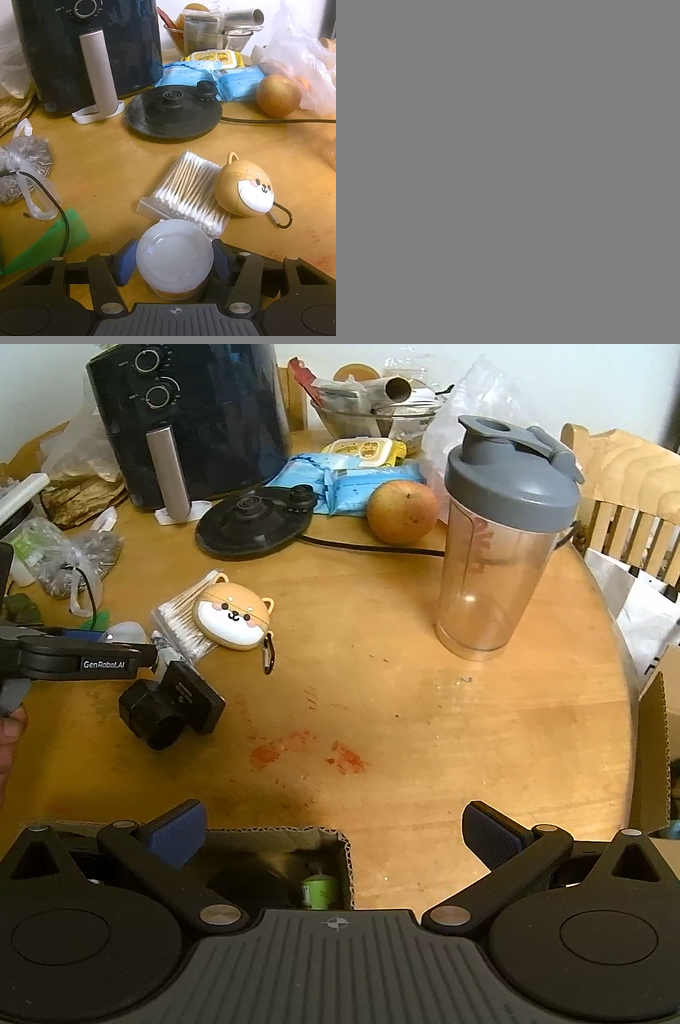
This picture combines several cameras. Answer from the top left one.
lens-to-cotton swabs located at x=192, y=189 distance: 22.0 cm
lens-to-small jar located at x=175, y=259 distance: 13.7 cm
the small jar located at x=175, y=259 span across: 5.2 cm
